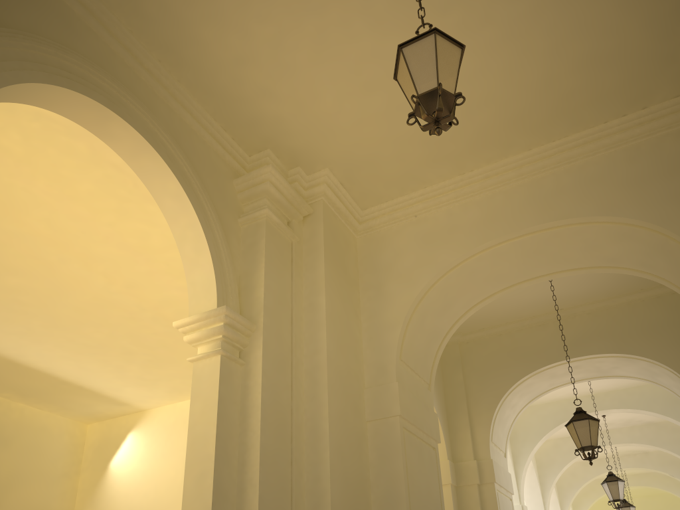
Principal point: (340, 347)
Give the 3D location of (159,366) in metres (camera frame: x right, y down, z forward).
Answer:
(-4.06, 0.41, 13.05)

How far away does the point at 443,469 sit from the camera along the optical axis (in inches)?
421

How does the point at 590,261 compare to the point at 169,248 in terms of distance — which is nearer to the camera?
the point at 590,261

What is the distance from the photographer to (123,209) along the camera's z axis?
8.16 metres

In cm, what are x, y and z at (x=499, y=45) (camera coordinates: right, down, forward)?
(162, -307, 591)

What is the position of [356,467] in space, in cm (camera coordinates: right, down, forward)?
(18, 136, 660)

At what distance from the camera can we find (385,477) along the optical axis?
267 inches

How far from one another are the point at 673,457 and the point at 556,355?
13079mm

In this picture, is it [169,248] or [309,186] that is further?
[169,248]

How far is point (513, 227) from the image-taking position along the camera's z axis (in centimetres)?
720

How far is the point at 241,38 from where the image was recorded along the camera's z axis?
5.74 metres

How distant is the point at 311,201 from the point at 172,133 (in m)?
2.07

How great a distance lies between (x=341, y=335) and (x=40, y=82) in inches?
156

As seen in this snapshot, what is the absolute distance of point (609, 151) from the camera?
695 cm

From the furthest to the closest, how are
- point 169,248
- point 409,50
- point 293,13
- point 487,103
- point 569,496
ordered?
point 569,496
point 169,248
point 487,103
point 293,13
point 409,50

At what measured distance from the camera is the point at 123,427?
15.8 meters

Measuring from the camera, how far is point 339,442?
636cm

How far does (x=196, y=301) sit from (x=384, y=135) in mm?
3017

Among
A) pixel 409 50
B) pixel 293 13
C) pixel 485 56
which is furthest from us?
pixel 485 56

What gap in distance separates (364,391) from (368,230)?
7.84 feet

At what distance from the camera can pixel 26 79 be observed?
4427 mm

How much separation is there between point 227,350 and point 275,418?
2.80 feet
